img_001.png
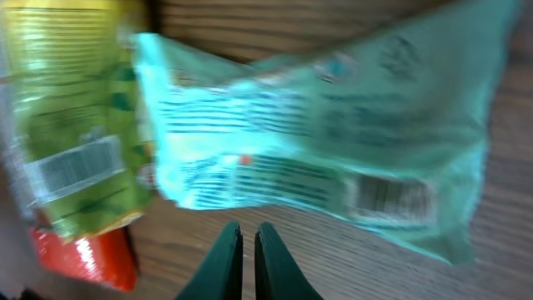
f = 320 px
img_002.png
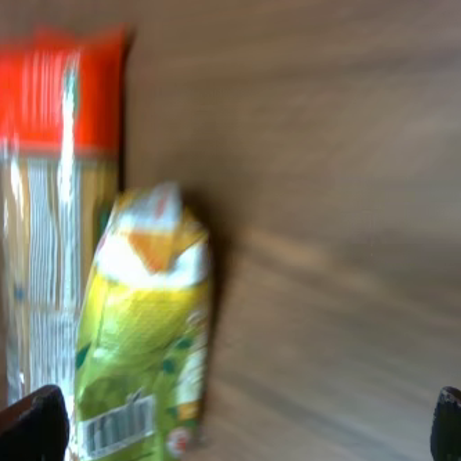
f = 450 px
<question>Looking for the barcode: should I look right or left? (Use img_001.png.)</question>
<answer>left</answer>
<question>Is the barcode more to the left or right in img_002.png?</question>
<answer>left</answer>
